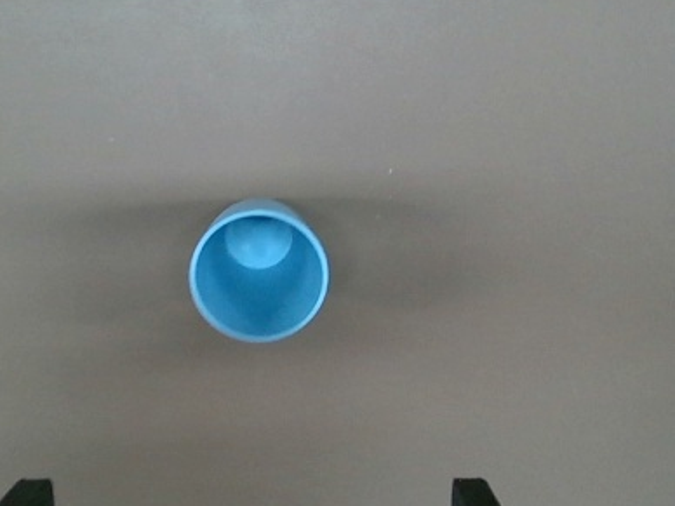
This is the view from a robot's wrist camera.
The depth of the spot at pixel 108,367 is 48.5 centimetres.
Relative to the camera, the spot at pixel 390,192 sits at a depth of 48.0 centimetres.
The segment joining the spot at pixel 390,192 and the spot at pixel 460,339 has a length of 12.7 centimetres.
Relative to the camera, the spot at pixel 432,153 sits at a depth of 47.7 centimetres.
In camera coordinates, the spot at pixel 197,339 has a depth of 48.9 centimetres.
